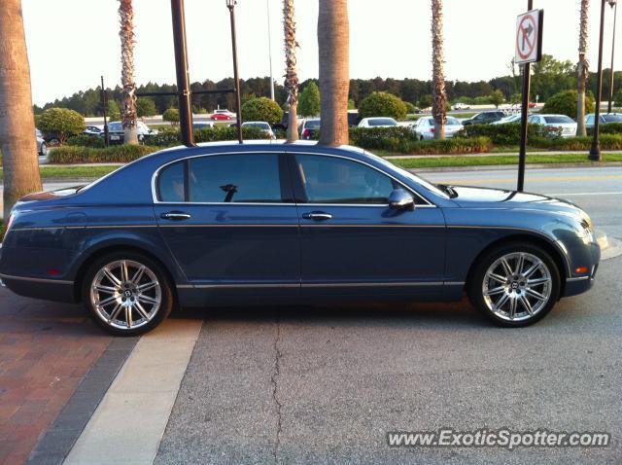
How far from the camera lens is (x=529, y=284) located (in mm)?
5320

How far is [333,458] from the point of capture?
340cm

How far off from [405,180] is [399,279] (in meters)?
0.83

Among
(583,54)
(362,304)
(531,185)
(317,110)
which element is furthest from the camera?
(317,110)

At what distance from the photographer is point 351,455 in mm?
3426

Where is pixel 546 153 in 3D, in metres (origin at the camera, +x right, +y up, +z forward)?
(8.96, 3.01, 24.17)

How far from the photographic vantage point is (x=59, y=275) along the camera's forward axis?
5.27 m

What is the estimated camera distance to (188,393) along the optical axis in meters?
4.24

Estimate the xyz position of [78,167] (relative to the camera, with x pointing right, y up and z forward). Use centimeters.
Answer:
(-803, 223, 2192)

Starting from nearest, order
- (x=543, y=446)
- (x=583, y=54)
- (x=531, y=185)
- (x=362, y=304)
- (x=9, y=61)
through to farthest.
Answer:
(x=543, y=446) < (x=362, y=304) < (x=9, y=61) < (x=531, y=185) < (x=583, y=54)

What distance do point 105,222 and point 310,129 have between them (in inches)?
934

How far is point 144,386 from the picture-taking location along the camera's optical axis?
171 inches

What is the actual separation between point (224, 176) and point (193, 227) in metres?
0.52

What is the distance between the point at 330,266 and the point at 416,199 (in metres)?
0.90

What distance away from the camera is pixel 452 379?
4.36 m

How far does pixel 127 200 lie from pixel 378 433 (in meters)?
2.90

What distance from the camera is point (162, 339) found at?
5.25 meters

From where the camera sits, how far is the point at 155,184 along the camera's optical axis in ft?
17.5

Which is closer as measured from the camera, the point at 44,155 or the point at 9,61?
the point at 9,61

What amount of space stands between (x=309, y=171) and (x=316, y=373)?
1737 mm

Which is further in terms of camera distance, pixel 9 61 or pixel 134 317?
pixel 9 61

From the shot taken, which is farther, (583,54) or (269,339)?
(583,54)

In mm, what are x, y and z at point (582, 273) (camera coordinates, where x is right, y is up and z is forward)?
(2297, -349, 5375)
